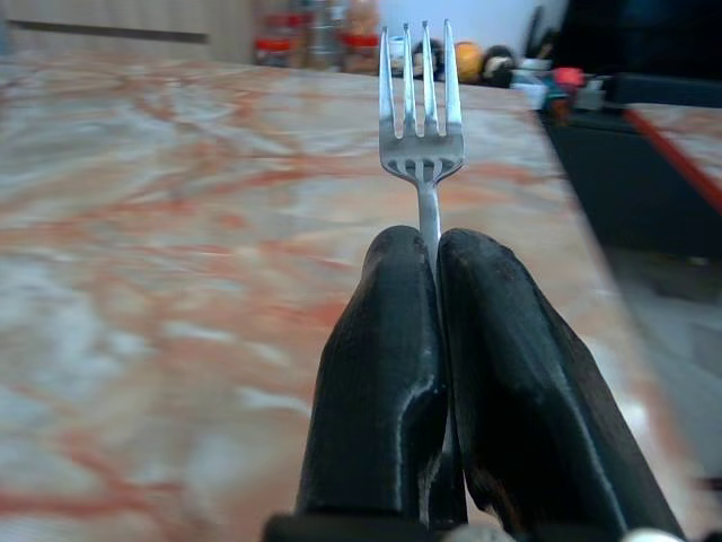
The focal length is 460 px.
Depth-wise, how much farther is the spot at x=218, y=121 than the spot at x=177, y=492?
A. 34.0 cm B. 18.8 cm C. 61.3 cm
A
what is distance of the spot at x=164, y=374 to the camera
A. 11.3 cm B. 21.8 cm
B
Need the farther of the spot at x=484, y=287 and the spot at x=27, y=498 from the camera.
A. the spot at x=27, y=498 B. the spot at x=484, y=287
A
